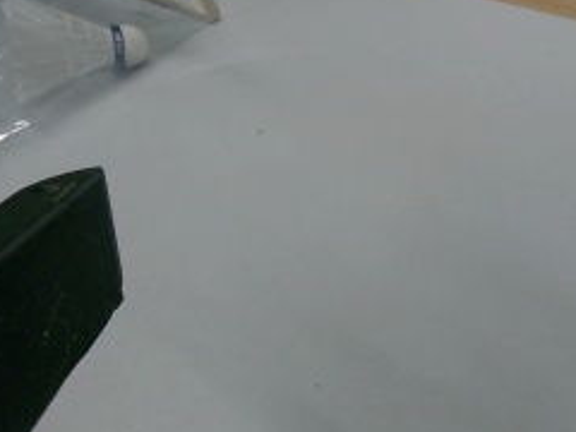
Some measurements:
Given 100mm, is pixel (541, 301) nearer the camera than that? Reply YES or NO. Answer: NO.
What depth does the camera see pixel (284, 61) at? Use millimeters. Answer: Roughly 330mm.
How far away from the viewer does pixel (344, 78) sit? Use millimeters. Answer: Roughly 312mm.
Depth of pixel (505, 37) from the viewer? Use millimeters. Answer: Roughly 324mm.
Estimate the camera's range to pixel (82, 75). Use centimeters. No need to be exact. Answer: Roughly 34cm.
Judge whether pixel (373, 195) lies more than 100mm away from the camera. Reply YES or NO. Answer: YES.
